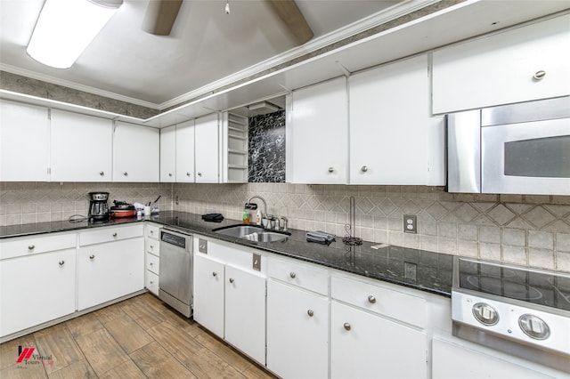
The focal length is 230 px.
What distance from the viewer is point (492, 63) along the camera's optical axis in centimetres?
117

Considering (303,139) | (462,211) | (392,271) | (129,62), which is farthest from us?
(129,62)

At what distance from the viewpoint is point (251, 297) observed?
1776 mm

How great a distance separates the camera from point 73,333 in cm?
217

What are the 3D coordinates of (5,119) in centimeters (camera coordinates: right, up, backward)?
(-262, 66, -218)

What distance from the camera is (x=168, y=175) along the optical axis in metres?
3.23

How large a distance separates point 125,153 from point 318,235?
9.00 feet

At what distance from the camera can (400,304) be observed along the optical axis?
117 cm

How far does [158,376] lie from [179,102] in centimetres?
310

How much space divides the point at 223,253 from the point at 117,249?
1.58 metres

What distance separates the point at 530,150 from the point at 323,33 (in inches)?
61.4

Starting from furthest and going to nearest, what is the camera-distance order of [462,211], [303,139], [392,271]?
[303,139] → [462,211] → [392,271]

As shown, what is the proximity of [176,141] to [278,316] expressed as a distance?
2.55 metres

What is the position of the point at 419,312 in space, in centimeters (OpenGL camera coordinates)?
(65, -60, -112)

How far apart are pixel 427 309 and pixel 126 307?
3010mm

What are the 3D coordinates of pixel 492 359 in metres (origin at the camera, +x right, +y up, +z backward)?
(0.86, -0.70, -0.95)

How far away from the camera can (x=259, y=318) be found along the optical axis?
172 cm

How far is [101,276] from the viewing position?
2.56 metres

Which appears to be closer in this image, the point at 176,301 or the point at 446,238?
the point at 446,238

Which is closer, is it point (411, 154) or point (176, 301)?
point (411, 154)

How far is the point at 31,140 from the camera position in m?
2.33

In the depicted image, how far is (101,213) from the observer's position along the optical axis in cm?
283
